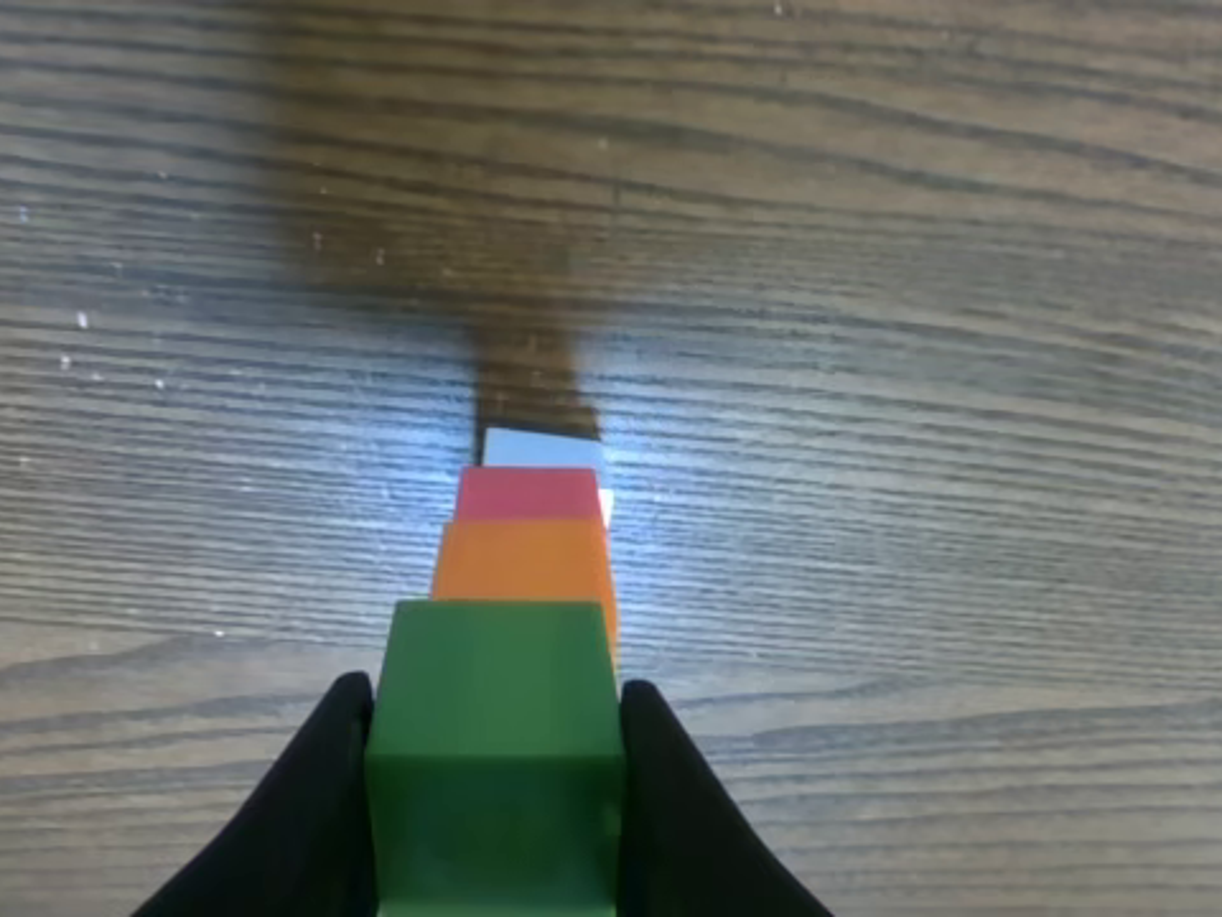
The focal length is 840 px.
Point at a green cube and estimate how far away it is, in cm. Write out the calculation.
Location: (495, 742)
Opposite edges: (365, 759), (622, 759)
Size in the image = 622 - 365 = 257 px
Actual size ≈ 2.4 cm
Depth = focal length * actual size / size in the image = 840 * 2.4 / 257 = 7.8 cm
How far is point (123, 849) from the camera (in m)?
0.236
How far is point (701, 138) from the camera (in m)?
0.160
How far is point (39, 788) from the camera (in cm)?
22.7
